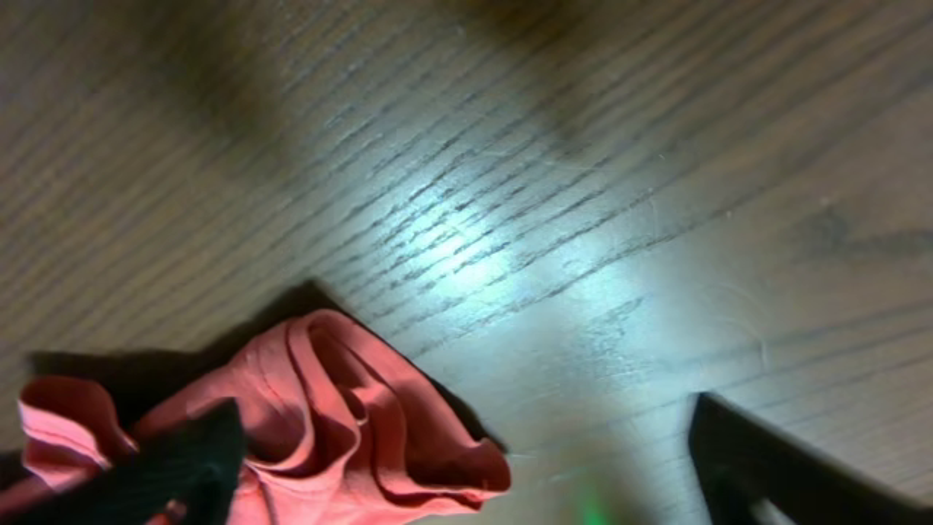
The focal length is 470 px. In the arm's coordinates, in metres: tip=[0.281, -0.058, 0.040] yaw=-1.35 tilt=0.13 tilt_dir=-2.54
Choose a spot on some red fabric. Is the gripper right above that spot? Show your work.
Red fabric: at (368, 457)
Where the gripper would land: (453, 281)
Error right in the image ≈ -0.030 m
Error up in the image ≈ -0.057 m
Image right, in the arm's axes = (cos(yaw), sin(yaw)) = (cos(-1.35), sin(-1.35)) = (0.219, -0.976)
Image up, in the arm's axes = (-sin(yaw), cos(yaw)) = (0.976, 0.219)
Move = error right × image right + error up × image up = -0.030 × (0.219, -0.976) + (-0.057) × (0.976, 0.219) = (-0.062, 0.017) m
New position = tip + move = (0.281, -0.058) + (-0.062, 0.017) = (0.219, -0.041) m
Distance to move = √((-0.062)² + 0.017²) = 0.064 m
Lined up (within 0.02 m)? 0.064 ≥ 0.02, so no
